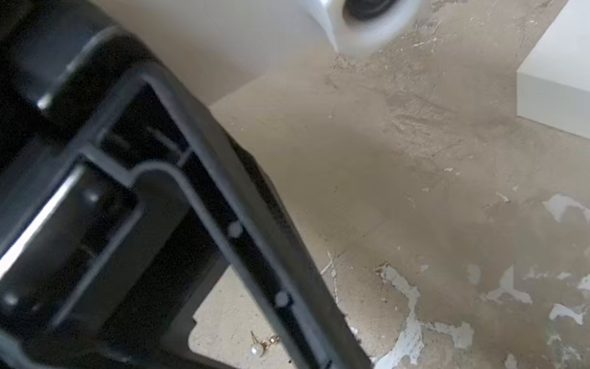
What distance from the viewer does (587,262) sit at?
20.2 cm

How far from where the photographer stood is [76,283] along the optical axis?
9.2cm

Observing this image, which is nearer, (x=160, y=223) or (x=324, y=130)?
(x=160, y=223)

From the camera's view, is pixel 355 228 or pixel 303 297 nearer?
pixel 303 297

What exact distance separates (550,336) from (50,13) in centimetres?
21.7

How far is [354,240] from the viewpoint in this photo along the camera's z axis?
0.275 m

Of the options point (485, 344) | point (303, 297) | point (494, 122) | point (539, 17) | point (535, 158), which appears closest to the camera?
point (303, 297)

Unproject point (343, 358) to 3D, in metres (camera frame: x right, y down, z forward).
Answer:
(0.009, 0.031, 0.081)

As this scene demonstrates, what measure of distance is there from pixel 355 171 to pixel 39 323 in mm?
239

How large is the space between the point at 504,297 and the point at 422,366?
0.182 ft

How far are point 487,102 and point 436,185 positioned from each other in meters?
0.074

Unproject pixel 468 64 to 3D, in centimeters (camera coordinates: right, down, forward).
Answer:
(13.4, -8.5, 32.4)

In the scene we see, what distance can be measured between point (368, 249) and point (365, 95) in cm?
13.3

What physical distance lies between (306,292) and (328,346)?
0.011 m

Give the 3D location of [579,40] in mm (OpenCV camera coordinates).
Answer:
(173, -82, 245)

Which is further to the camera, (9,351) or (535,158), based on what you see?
(535,158)

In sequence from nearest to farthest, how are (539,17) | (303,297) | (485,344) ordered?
(303,297) < (485,344) < (539,17)

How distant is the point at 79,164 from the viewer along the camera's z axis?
0.088 metres

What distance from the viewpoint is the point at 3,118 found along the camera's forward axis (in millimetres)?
90

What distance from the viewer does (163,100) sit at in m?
0.089

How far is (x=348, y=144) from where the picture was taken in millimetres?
328

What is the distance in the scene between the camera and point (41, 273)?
0.090 metres

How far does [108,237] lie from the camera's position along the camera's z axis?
3.70 inches
